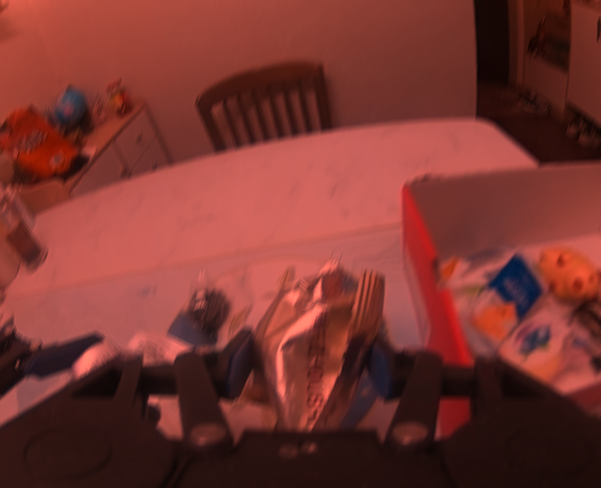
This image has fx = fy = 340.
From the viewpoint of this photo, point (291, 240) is 17in away.
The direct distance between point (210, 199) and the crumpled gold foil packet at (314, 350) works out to 19in.
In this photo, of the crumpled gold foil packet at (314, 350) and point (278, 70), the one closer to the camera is the crumpled gold foil packet at (314, 350).
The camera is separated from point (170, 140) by 51in.
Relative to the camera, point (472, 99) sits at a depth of 46in.
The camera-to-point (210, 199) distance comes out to 22in.
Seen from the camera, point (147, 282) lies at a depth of 17in.
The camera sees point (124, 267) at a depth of 19in.
